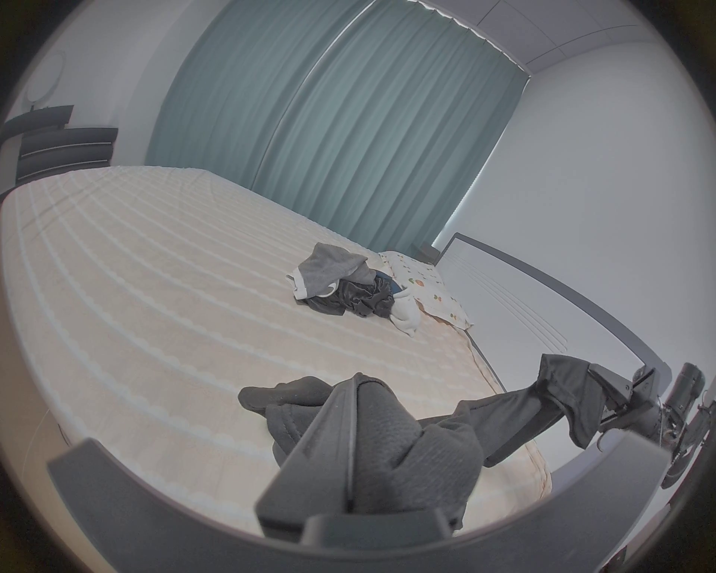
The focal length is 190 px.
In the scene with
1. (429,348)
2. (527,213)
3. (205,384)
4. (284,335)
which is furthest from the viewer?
(527,213)

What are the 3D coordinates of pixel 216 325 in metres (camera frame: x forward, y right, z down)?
(0.292, -0.248, 0.069)

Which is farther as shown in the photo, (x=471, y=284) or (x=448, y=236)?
(x=448, y=236)

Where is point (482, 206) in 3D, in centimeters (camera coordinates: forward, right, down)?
(120.9, 91.8, -58.4)

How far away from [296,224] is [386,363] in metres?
0.91

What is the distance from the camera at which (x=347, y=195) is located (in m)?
1.56

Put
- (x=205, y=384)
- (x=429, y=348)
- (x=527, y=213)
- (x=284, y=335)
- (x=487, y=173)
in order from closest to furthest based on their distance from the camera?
(x=205, y=384)
(x=284, y=335)
(x=429, y=348)
(x=527, y=213)
(x=487, y=173)

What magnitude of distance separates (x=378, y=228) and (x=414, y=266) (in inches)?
25.03

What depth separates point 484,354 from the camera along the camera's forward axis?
716 mm

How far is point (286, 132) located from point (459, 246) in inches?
65.60

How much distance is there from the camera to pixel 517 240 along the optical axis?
0.81m

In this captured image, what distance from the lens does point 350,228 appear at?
5.511 ft

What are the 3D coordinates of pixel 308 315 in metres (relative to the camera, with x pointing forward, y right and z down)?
(0.453, -0.117, 0.070)

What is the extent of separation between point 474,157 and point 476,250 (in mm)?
1050

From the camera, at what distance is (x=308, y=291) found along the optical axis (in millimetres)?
471

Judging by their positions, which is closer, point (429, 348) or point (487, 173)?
point (429, 348)

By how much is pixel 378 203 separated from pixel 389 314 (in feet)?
4.11

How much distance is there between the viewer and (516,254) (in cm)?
78.3

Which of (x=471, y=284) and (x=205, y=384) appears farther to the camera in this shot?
(x=471, y=284)

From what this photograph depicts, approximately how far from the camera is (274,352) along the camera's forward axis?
31.9 centimetres

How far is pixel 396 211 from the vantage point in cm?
164.5

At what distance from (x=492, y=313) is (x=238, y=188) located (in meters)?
1.65

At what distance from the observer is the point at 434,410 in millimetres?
374
